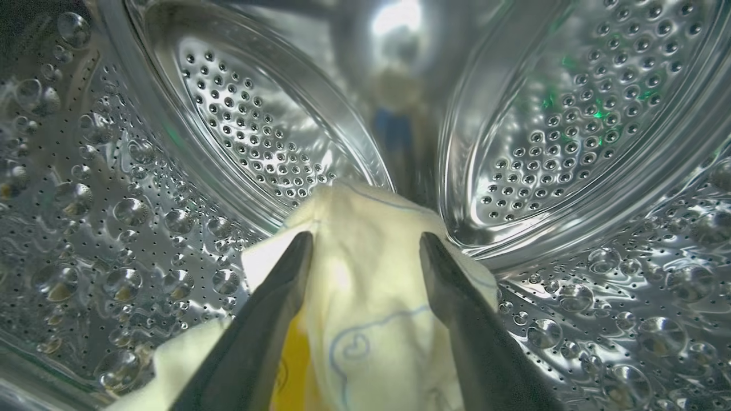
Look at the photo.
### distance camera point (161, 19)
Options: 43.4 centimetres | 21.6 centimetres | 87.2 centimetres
21.6 centimetres

